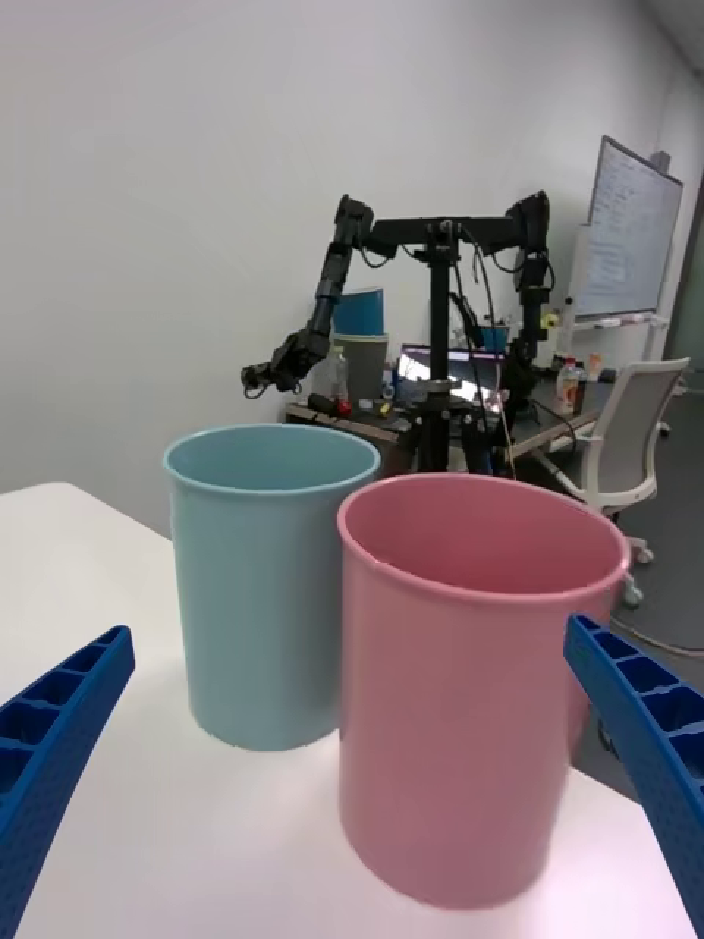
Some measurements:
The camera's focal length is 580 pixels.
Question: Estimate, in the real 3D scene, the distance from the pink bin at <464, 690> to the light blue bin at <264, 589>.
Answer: About 162 mm.

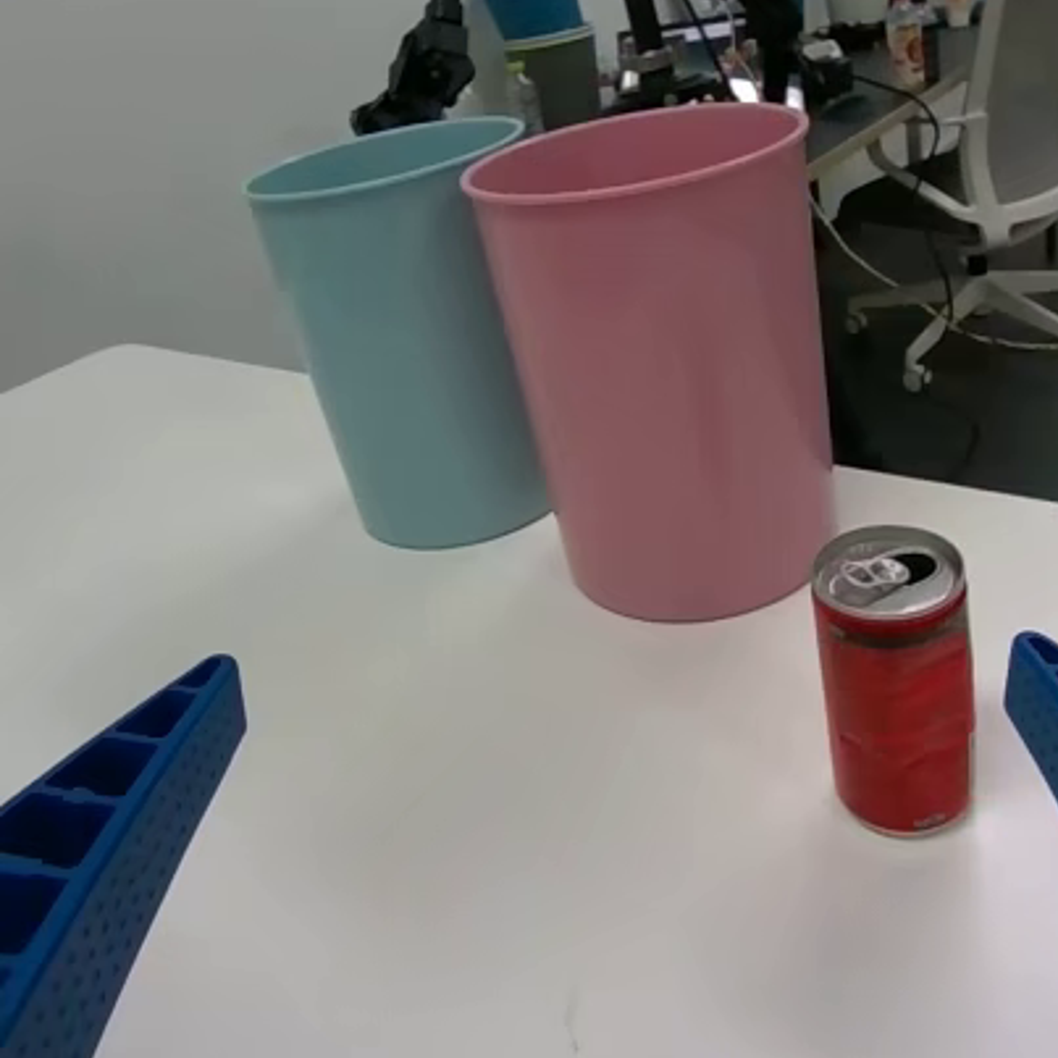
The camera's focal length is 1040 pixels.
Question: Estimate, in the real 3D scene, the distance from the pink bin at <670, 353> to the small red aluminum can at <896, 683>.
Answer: About 169 mm.

